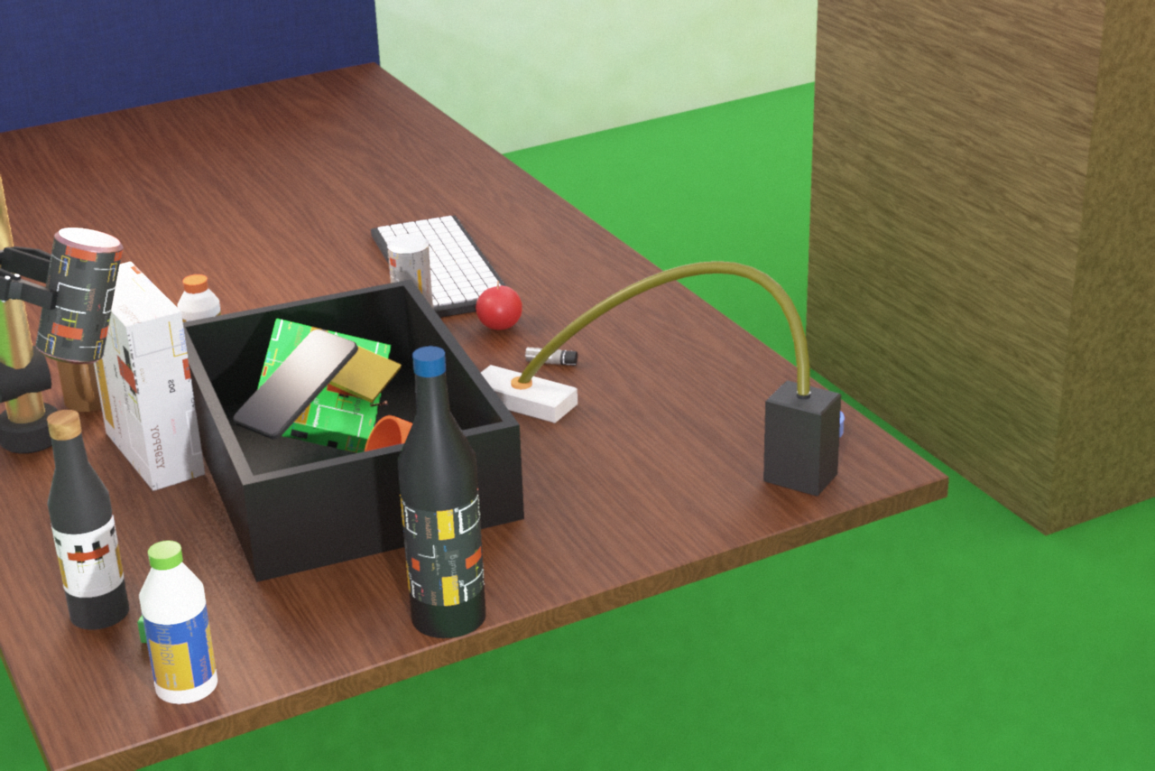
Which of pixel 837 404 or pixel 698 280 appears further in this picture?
pixel 698 280

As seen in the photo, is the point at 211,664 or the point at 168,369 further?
the point at 168,369

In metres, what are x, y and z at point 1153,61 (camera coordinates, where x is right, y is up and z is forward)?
(0.898, 0.504, 2.837)

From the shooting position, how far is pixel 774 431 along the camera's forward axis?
201.9cm

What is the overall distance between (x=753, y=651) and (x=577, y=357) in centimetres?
82.3

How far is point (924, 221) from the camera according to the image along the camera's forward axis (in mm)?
3285

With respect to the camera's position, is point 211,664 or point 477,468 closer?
point 211,664

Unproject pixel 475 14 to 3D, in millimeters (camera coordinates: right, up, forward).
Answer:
(-261, 952, 4676)

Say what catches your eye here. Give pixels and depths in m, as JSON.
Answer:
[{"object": "box", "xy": [149, 384], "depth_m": 2.021}, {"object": "can", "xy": [79, 296], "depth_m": 1.769}]

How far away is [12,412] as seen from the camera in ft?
7.057

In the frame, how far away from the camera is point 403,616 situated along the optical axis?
6.077ft

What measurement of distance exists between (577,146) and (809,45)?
0.827 meters

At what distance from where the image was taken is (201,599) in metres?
1.709

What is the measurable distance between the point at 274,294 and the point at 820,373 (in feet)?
4.995

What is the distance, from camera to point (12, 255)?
6.085 ft

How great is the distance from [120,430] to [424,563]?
0.538 metres

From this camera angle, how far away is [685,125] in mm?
5038

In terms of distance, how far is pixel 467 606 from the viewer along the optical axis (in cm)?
180.7
